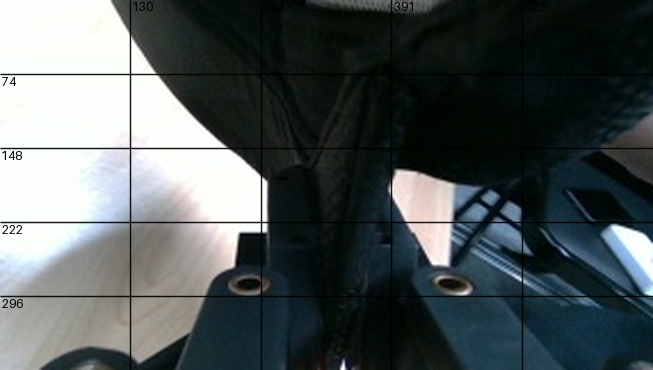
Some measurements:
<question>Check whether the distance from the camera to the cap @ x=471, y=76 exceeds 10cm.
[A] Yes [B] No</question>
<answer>B</answer>
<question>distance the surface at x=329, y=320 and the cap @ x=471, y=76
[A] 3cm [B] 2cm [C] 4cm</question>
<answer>C</answer>
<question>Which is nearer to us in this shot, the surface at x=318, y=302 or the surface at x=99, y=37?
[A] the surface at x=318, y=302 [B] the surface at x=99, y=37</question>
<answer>A</answer>
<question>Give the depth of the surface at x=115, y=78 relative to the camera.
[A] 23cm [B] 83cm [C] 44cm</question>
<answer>C</answer>
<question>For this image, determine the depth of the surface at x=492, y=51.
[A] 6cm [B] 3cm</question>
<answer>A</answer>
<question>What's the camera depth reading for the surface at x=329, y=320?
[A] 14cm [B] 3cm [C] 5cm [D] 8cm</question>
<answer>D</answer>
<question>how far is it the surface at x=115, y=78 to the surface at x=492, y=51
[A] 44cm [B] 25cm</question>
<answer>A</answer>
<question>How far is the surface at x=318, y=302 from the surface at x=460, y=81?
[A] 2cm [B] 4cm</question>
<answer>B</answer>
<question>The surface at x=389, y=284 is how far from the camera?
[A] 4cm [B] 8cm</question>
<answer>B</answer>
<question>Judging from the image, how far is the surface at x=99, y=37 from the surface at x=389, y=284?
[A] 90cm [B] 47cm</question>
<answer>B</answer>
